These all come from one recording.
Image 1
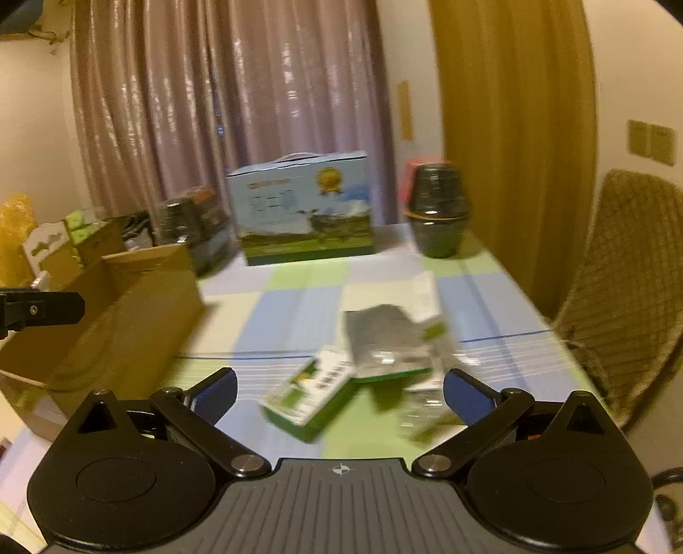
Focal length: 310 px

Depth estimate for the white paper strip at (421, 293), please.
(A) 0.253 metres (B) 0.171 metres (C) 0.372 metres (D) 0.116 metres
(C)
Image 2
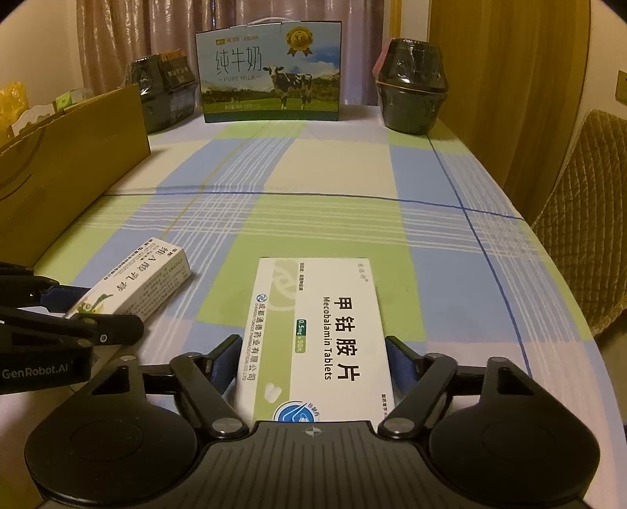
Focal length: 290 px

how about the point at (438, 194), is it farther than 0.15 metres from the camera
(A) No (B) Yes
(B)
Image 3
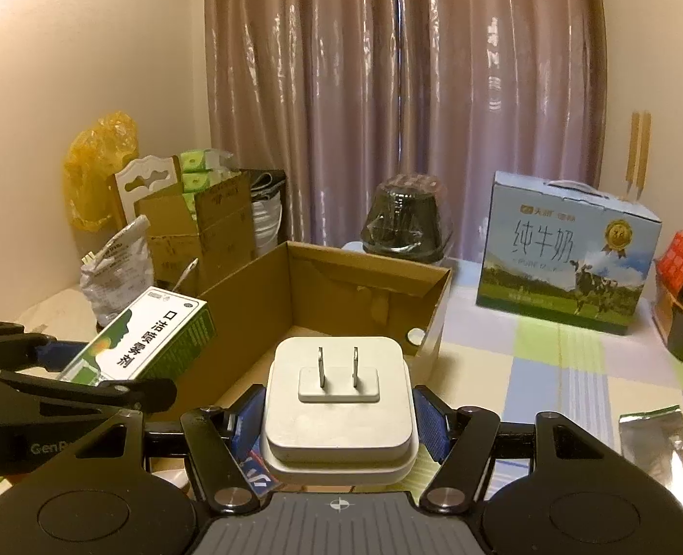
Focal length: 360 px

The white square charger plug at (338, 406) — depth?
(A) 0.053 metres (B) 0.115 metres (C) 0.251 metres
(B)
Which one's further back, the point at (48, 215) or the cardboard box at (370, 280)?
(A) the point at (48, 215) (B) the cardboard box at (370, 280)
(A)
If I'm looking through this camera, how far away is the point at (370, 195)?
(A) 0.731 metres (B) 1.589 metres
(B)
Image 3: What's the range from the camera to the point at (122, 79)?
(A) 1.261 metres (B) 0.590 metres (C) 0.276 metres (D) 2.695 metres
(A)
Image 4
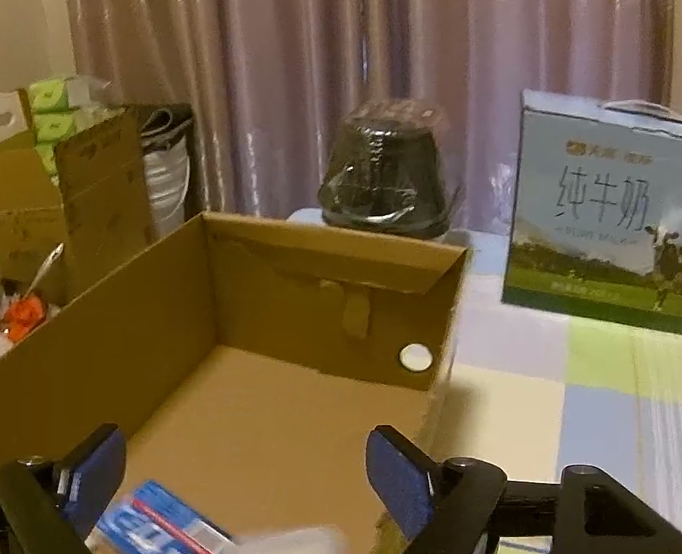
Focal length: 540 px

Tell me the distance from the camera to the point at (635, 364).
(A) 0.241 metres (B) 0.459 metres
(B)
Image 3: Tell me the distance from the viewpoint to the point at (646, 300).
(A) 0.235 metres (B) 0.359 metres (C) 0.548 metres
(C)
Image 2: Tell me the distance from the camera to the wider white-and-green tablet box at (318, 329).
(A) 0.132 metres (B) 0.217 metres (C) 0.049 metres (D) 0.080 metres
(A)
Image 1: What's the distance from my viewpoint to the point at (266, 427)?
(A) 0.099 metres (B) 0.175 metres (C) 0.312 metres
(C)
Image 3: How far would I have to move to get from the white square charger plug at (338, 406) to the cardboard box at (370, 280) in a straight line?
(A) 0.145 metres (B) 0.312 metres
(B)
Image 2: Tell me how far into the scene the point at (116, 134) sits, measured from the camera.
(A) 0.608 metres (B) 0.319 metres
(B)
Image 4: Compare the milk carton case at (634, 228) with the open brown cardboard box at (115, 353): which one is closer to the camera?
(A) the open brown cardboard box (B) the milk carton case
(A)
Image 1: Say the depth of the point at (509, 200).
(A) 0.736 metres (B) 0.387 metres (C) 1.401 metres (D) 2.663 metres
(A)
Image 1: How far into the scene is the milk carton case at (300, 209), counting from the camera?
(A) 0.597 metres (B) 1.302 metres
(A)
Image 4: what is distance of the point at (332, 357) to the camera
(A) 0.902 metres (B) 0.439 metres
(B)
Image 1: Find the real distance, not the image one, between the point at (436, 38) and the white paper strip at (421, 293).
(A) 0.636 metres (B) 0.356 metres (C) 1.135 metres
(A)
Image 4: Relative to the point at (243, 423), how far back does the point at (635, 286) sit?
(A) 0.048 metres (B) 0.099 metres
(B)
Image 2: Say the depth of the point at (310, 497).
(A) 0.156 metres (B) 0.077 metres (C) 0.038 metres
(C)
